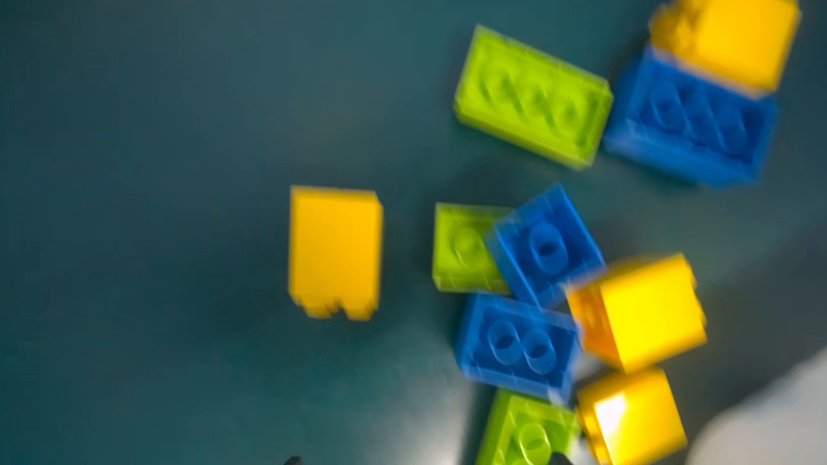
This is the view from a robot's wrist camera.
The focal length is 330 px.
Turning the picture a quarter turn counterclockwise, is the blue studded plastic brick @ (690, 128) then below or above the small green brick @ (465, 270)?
above
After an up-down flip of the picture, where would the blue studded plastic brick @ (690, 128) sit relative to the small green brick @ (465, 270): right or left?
right
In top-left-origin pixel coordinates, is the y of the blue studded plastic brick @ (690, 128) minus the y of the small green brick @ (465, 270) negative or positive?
negative
